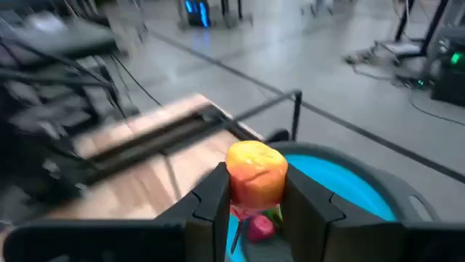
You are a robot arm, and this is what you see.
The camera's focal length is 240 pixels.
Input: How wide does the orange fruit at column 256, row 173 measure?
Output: approx. 22 millimeters
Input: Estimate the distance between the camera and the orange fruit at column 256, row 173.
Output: approx. 90 millimeters
